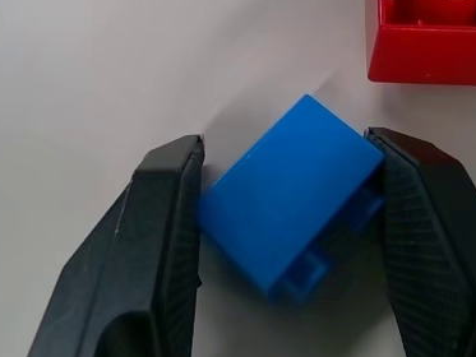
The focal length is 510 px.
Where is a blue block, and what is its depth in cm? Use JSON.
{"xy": [292, 190], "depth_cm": 8.5}
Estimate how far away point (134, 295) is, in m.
0.060
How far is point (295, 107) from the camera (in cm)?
9.3
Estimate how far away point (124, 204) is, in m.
0.072
